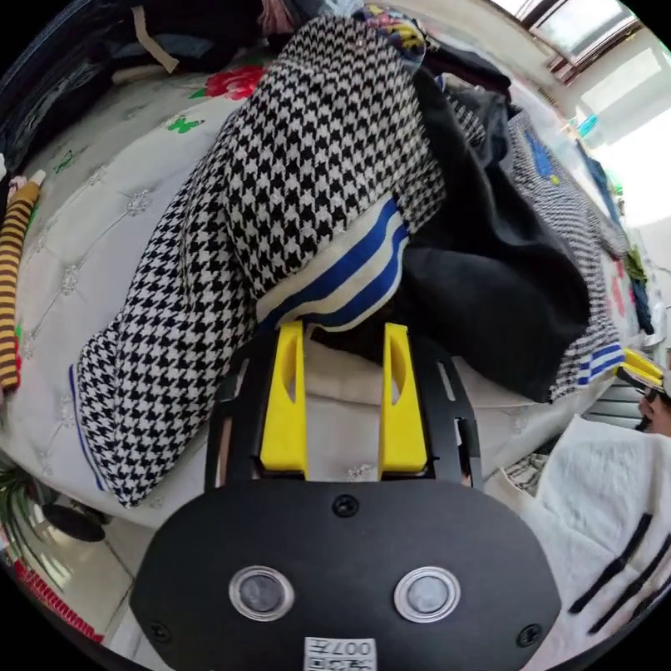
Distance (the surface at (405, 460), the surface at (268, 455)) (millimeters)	41
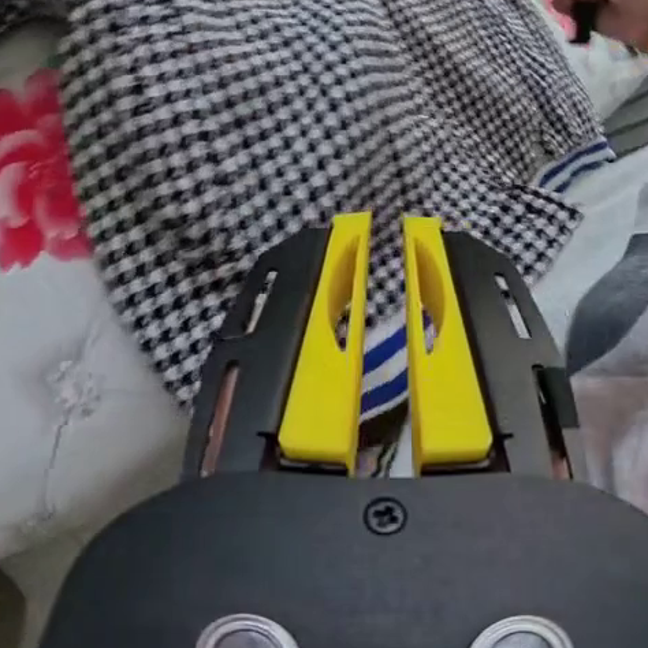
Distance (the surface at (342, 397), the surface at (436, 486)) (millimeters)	26
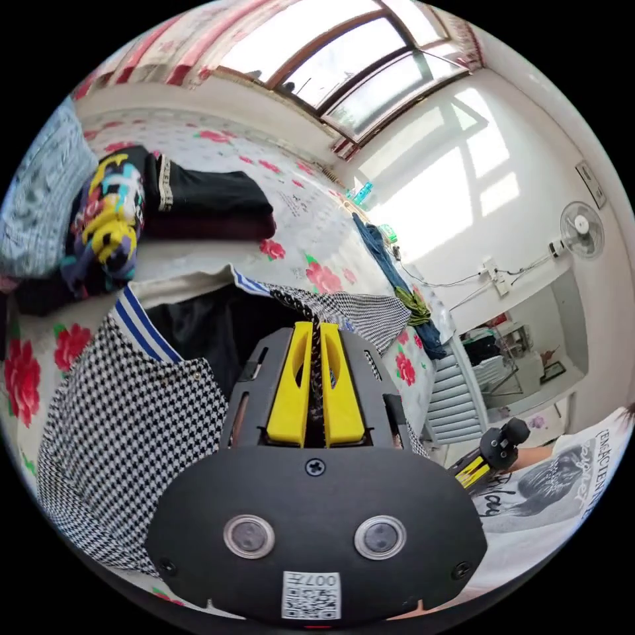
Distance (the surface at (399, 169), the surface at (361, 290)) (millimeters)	1651
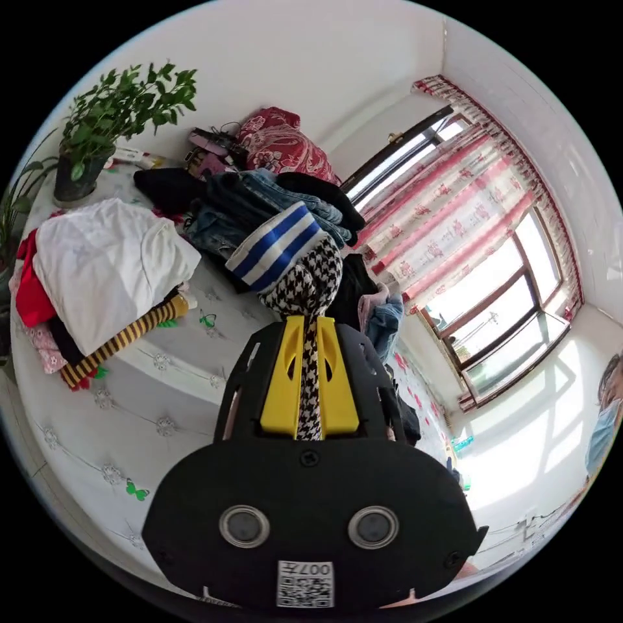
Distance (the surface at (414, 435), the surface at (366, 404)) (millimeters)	1031
